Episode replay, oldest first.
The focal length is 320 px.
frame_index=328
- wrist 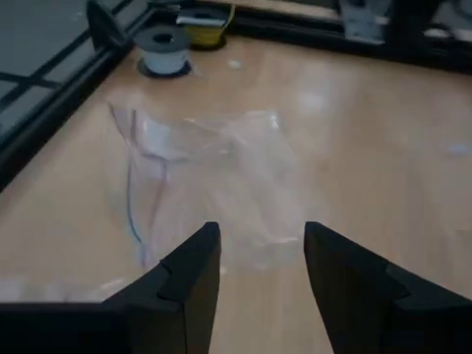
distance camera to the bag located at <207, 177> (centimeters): 27.4
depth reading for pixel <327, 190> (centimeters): 27.4
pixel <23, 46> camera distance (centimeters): 185.8
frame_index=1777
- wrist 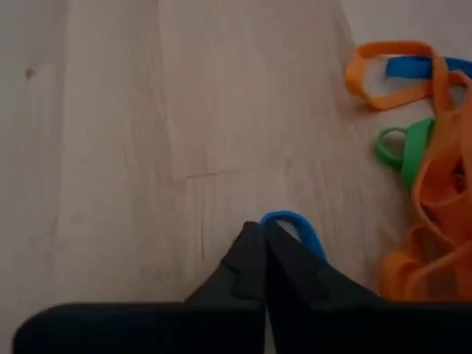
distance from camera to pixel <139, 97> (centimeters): 13.5
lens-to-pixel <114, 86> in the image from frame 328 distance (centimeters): 35.9
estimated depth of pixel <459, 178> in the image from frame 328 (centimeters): 29.6
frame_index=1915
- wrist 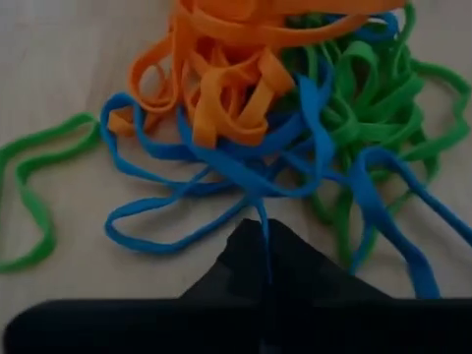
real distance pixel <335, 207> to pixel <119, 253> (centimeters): 6.9
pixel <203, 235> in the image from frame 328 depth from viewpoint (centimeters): 9.2
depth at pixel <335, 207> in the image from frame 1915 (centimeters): 10.3
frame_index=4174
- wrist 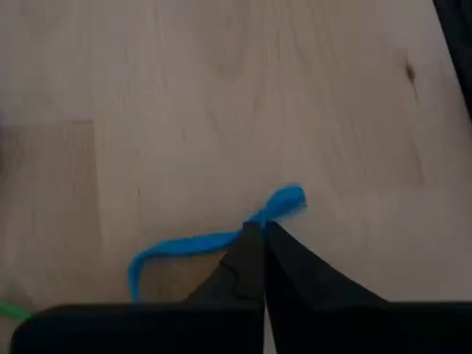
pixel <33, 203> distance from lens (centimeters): 11.2
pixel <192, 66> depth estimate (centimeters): 13.3
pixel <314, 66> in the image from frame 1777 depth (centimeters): 13.9
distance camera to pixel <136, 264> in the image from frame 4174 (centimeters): 11.2
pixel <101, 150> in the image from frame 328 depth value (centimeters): 28.7
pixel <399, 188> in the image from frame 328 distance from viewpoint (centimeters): 28.1
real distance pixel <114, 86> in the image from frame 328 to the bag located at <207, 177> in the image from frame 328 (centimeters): 17.4
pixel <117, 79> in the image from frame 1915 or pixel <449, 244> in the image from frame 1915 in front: pixel <449, 244> in the image from frame 1915
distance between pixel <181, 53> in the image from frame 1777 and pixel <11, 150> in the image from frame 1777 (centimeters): 8.1
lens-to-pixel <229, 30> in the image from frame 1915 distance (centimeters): 10.1
